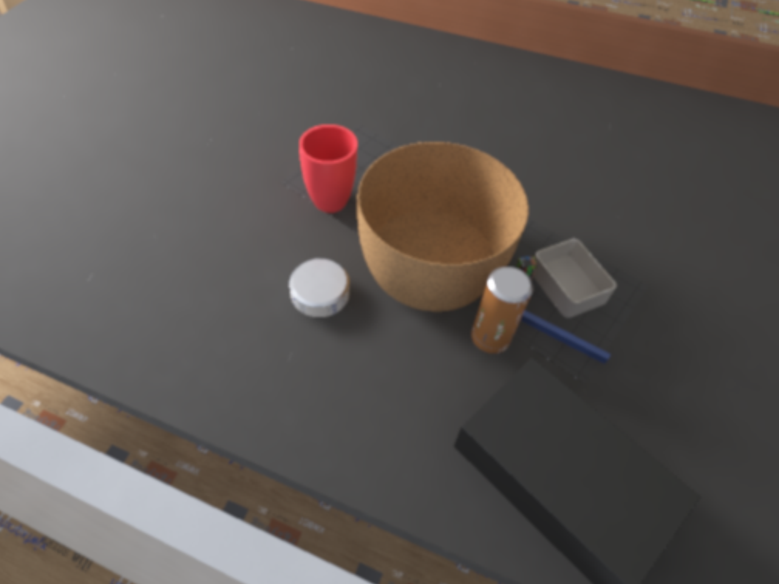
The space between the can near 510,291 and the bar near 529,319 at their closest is 24 millimetres.
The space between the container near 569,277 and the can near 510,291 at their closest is 89 millimetres.
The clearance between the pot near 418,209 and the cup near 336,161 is 43 millimetres.
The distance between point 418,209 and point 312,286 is 240 millimetres.
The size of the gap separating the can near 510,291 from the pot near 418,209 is 15 millimetres.
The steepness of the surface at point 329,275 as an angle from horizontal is 0°.
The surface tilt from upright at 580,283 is 89°.
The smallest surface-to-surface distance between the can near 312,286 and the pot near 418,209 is 33 millimetres.
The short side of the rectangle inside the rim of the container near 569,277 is 72 millimetres.
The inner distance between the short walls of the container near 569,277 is 93 millimetres.
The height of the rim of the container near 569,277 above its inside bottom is 37 millimetres.
